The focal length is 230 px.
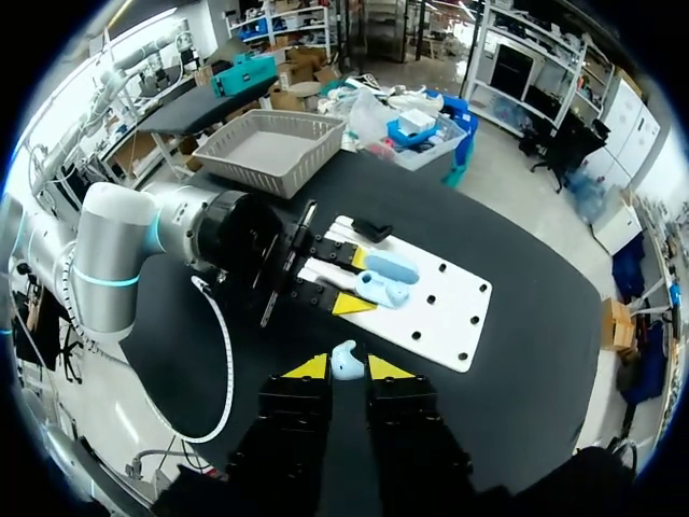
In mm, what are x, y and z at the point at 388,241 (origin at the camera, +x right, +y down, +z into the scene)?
(66, -49, 378)

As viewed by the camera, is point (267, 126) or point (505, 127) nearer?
point (267, 126)

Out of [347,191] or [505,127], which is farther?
[505,127]

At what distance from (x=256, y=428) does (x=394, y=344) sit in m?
0.27

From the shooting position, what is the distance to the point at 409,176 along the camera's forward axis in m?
0.47

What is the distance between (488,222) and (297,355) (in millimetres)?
444

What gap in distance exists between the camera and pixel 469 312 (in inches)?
12.58

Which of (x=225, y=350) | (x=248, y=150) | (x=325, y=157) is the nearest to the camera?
(x=225, y=350)

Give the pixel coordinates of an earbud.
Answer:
[342, 358]

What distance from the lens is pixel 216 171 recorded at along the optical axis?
18.72 inches

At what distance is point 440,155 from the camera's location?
69.9 centimetres

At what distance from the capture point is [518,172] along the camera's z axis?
5.513 feet

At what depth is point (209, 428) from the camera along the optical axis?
9.69 inches

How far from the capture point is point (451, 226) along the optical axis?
1.320ft

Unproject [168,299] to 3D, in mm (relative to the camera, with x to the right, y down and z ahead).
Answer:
(-357, 58, 342)

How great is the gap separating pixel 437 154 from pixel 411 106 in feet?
1.37

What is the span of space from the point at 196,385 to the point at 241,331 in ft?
0.43

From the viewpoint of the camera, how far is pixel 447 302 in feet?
1.08
